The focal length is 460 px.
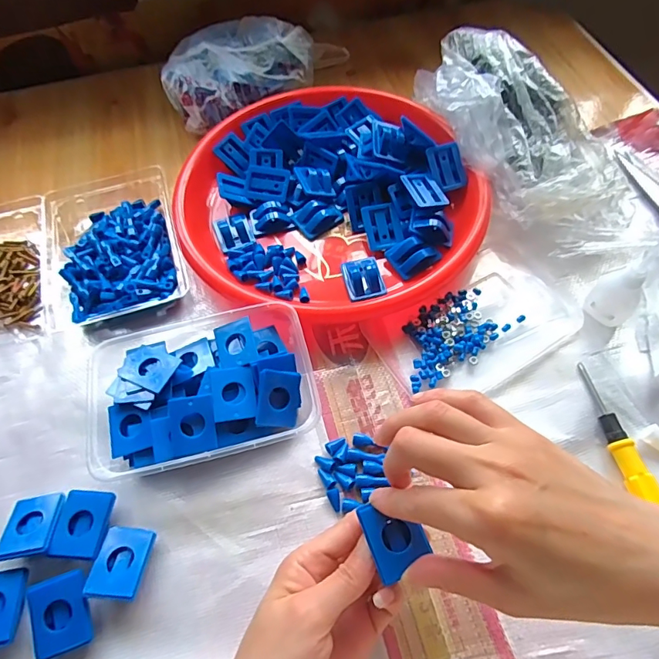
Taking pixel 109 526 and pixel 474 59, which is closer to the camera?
pixel 109 526

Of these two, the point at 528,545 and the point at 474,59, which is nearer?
the point at 528,545

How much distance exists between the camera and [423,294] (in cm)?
40.9

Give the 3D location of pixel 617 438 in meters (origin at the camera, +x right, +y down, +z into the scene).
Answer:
(0.213, 0.081, 0.338)

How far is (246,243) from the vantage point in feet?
1.472

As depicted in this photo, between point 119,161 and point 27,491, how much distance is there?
368 millimetres

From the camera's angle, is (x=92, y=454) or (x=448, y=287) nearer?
(x=92, y=454)

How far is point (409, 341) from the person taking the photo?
0.394 metres

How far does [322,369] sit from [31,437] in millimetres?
243

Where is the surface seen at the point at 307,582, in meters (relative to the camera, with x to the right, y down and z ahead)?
(-0.013, 0.147, 0.266)

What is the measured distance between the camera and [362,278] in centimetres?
41.3

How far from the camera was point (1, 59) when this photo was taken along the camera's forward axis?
0.597 m

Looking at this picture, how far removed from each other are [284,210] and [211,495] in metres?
0.279

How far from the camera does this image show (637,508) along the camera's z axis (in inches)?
8.57

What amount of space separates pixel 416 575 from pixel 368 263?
0.253 metres

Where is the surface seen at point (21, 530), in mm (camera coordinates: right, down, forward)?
(-214, 140, 318)

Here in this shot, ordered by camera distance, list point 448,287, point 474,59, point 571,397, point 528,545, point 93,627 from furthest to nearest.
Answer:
point 474,59
point 448,287
point 571,397
point 93,627
point 528,545

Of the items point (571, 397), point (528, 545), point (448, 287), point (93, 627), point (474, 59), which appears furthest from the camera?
point (474, 59)

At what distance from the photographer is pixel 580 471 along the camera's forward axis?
0.231 m

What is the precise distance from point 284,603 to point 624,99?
2.059 feet

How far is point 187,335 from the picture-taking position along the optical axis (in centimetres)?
40.8

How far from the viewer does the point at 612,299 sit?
1.230ft

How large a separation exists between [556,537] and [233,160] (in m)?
0.455
